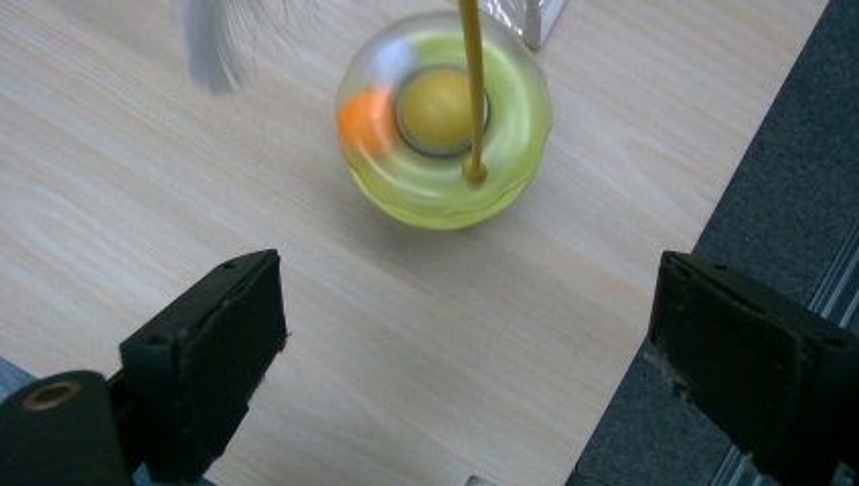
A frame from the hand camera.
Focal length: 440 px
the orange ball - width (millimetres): 23
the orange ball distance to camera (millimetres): 175
